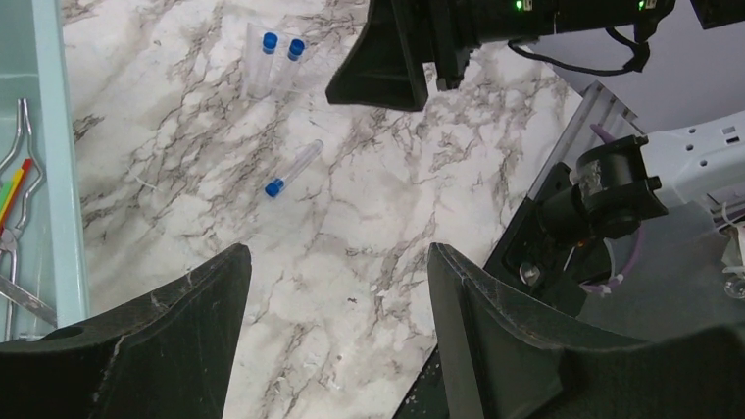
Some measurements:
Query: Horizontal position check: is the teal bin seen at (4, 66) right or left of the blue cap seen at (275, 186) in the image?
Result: left
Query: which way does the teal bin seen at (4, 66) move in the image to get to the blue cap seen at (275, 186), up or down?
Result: down
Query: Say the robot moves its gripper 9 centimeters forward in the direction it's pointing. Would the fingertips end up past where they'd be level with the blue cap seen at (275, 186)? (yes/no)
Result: no
